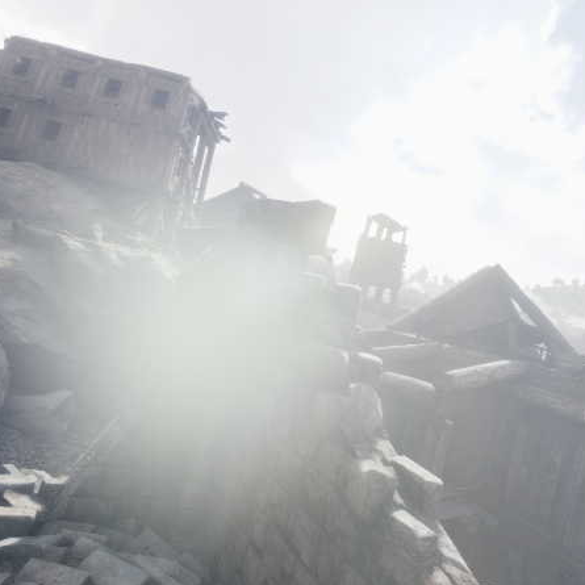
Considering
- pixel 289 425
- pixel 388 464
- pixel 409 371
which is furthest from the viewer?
pixel 409 371

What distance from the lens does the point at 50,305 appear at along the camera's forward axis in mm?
12564

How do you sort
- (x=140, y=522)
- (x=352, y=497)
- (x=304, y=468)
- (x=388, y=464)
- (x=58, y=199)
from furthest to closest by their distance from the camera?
1. (x=58, y=199)
2. (x=140, y=522)
3. (x=304, y=468)
4. (x=388, y=464)
5. (x=352, y=497)

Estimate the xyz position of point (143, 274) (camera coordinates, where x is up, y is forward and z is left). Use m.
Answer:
(0.59, 12.20, 4.22)

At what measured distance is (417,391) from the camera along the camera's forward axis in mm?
8426

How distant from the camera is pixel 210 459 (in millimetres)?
6510

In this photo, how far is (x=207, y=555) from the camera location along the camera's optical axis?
6.12 meters

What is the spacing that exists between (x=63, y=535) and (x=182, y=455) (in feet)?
5.65

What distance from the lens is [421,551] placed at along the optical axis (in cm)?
330

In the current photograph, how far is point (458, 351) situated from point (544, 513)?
3.62m

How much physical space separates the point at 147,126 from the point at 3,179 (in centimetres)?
640

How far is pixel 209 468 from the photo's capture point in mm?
6516

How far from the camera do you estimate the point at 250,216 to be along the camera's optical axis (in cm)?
715

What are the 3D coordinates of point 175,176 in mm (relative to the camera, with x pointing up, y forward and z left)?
(5834, 20703, 5789)

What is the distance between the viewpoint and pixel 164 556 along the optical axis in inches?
224

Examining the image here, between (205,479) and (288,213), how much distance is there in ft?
13.7

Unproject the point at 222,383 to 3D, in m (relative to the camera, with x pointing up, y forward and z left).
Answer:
(-1.32, 6.50, 1.02)

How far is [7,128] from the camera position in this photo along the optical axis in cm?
1962

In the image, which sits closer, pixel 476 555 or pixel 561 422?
pixel 561 422

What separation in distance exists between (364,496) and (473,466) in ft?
22.7

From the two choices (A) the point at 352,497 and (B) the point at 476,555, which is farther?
(B) the point at 476,555

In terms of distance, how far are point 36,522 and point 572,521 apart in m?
8.59
